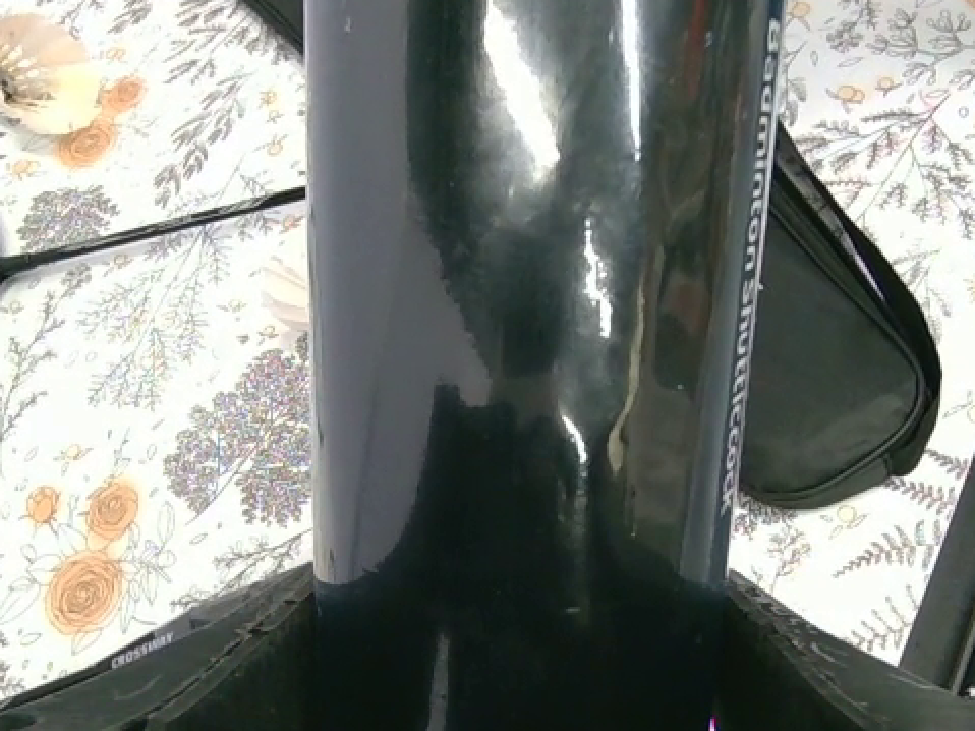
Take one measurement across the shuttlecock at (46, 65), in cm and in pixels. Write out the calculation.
Real size ≈ 6.4 cm
Endpoints: (14, 121), (66, 31)
Size in pixels = √((66 - 14)² + (121 - 31)²) = 104 px
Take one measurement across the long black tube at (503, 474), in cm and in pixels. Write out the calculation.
Real size ≈ 5.7 cm
Endpoints: (316, 474), (735, 474)
Size in pixels = 735 - 316 = 419 px
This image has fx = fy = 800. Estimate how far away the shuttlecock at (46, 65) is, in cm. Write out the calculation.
Distance from the camera = focal length × real size / size in pixels = 800 × 6.4 / 104 = 49.2 cm
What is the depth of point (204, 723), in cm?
8.9
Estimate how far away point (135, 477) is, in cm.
38.7
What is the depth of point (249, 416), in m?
0.39
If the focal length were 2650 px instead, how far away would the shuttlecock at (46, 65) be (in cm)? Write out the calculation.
Distance from the camera = focal length × real size / size in pixels = 2650 × 6.4 / 104 = 163.1 cm
